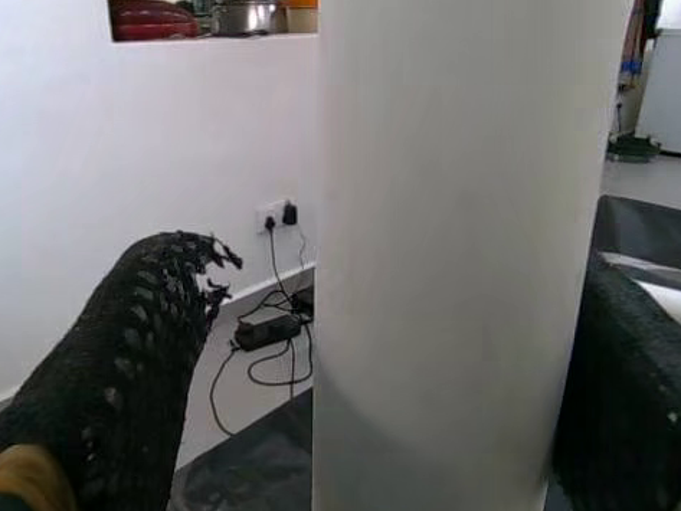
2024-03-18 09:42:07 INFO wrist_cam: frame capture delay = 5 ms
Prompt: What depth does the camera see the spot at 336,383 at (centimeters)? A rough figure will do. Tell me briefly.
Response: Roughly 8 cm from the viewpoint.

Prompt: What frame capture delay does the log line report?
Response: The log line reports a frame capture delay of 5 ms.

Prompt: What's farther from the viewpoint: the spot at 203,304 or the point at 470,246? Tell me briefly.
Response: The spot at 203,304, by depth.

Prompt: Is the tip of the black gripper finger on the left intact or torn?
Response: Torn and ragged

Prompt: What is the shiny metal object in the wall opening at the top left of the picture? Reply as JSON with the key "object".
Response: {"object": "metal pot"}

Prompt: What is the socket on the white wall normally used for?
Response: It is used to supply electricity to devices that are plugged into it.

